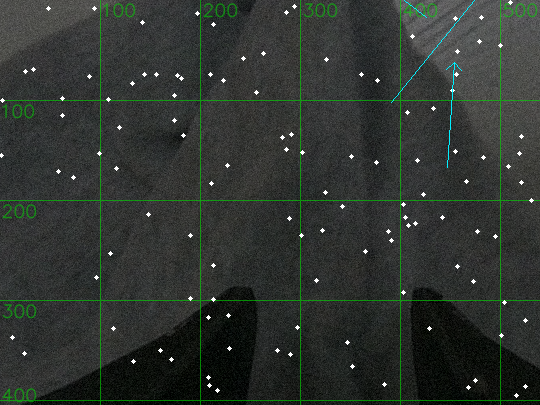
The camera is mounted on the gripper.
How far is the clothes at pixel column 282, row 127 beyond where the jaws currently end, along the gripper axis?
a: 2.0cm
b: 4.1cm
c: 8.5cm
b
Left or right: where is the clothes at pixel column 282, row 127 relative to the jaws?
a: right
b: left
b
